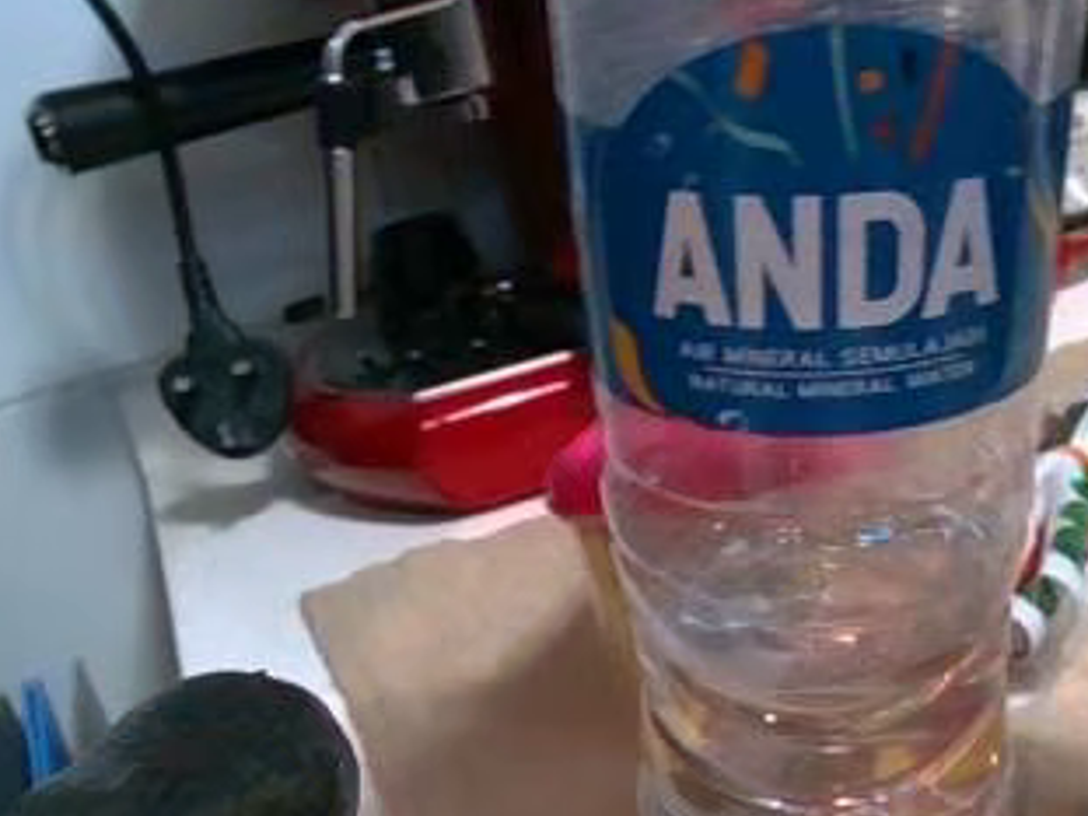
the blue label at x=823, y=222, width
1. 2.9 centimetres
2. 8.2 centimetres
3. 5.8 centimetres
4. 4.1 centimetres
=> 3.
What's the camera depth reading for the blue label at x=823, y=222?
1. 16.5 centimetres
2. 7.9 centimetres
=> 1.
